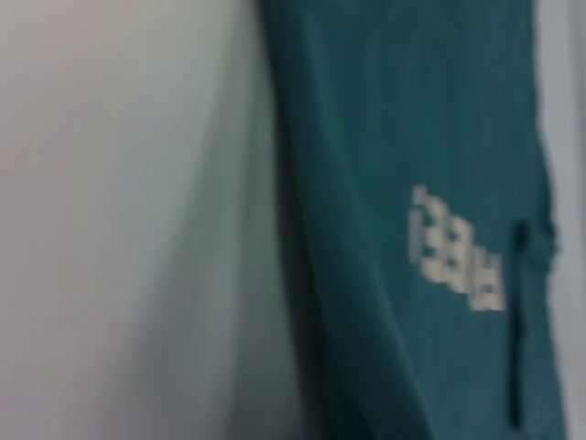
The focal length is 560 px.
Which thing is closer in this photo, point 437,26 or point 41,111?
point 41,111

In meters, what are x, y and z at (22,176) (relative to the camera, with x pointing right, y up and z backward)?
(-0.066, 0.012, -0.141)

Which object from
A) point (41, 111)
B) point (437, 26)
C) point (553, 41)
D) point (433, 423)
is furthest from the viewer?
point (553, 41)

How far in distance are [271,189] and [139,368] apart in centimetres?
9.1

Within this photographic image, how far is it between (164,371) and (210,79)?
0.338ft

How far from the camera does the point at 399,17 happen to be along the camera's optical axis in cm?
34.9

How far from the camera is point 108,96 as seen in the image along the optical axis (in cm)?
16.5

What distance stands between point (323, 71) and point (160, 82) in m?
0.09

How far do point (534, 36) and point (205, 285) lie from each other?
24.86 inches

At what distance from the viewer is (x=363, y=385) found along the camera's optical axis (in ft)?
0.75

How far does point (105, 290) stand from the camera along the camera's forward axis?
157mm

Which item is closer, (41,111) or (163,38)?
(41,111)

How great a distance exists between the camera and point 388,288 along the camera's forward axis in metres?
0.29

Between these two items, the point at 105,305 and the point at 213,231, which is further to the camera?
the point at 213,231

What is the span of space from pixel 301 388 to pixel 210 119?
0.11 m

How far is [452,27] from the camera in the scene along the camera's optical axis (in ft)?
1.43

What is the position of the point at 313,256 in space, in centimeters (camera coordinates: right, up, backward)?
(1.1, -1.4, -23.6)

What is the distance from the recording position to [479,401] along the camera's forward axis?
38.9cm

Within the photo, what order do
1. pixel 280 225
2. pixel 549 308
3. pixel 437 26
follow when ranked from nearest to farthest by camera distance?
pixel 280 225, pixel 437 26, pixel 549 308

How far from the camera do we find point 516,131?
0.56 m

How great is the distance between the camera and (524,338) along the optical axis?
48.9cm

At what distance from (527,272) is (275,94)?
1.256 ft

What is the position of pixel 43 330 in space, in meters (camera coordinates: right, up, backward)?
(-0.061, -0.027, -0.141)
